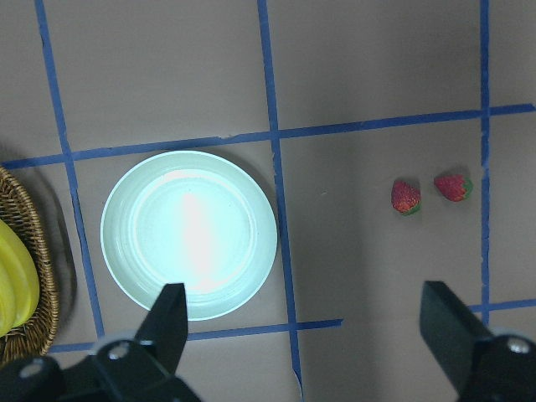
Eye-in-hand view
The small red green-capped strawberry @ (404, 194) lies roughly 12.1 in from the fingertips.
